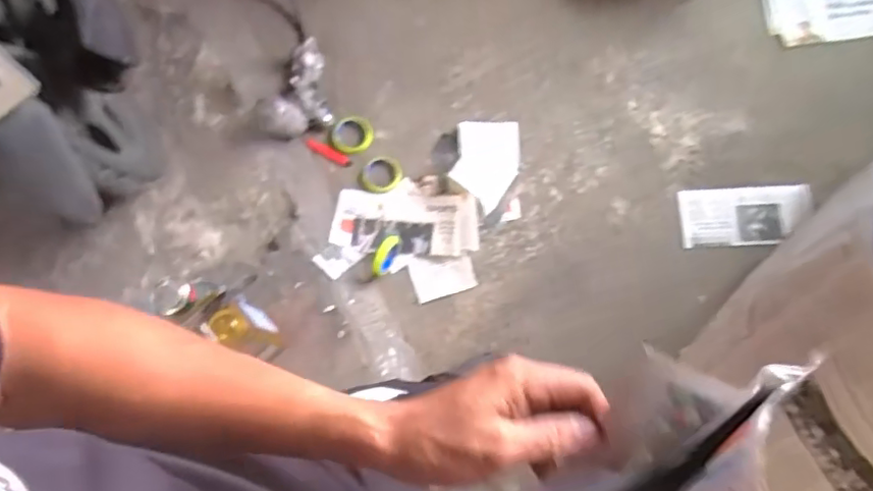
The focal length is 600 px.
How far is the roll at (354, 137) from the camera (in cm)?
150.6
